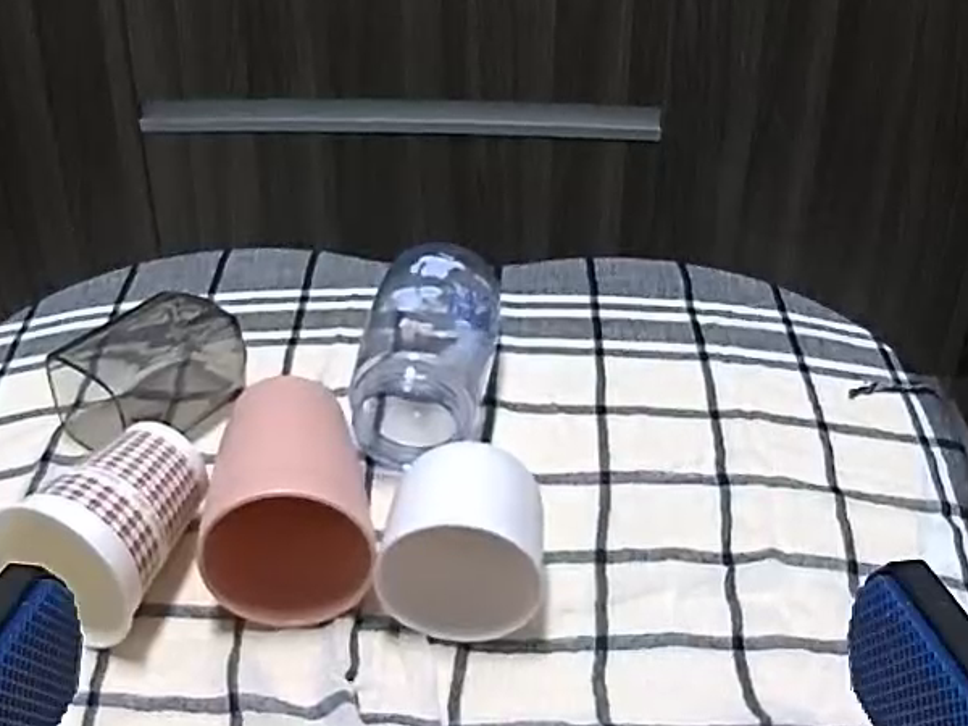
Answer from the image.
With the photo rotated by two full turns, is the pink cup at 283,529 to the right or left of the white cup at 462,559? left
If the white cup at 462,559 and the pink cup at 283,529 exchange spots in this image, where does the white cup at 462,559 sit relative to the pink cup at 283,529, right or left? left
